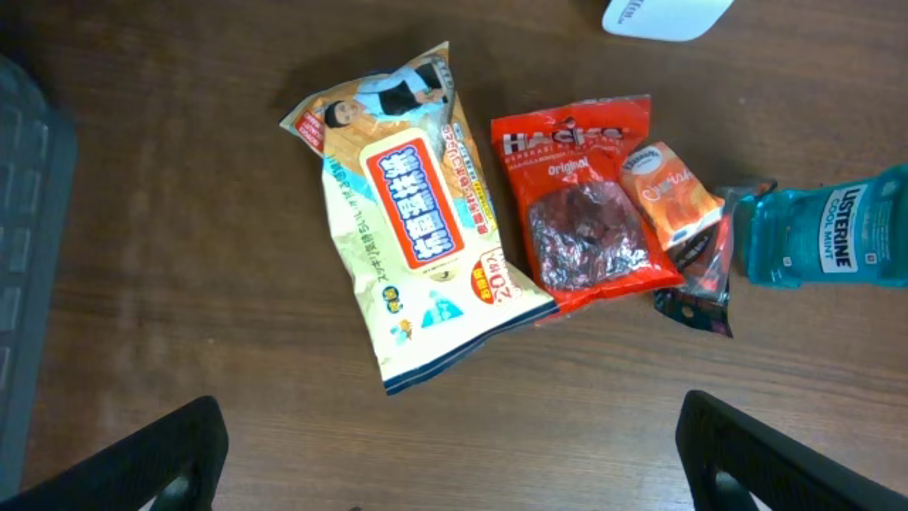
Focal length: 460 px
(1) Which is closer to the robot gripper's fingertips: the yellow wet-wipe pack, or the bottle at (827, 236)?
Solution: the yellow wet-wipe pack
(2) Consider the bottle. Is the red candy bag at (565, 146) to its right or its left in the image?
Solution: left
(3) In this photo, which way must the red candy bag at (565, 146) travel vertically to reach the yellow wet-wipe pack: up or down?
Solution: down
